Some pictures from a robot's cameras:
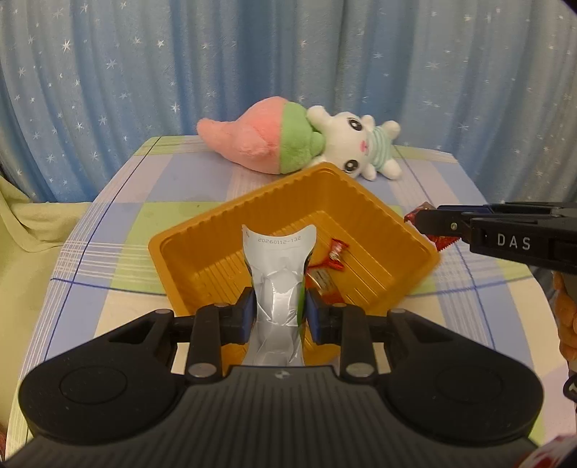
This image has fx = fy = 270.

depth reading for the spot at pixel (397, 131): 45.7 cm
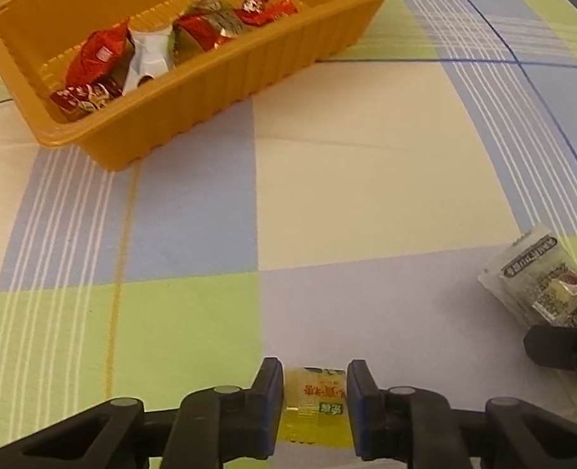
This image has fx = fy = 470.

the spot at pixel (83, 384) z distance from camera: 19.7 cm
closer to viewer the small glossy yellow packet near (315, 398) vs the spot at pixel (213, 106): The small glossy yellow packet near (315, 398)
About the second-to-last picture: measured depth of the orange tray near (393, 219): 31.2 cm
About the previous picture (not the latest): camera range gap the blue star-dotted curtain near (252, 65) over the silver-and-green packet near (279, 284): 44.5 cm
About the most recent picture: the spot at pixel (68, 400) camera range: 19.2 cm
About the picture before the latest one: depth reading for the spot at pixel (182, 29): 47.3 cm
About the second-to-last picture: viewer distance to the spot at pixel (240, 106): 64.3 cm
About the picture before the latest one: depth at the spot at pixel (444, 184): 48.8 cm
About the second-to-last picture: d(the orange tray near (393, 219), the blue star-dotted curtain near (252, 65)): 53.6 cm
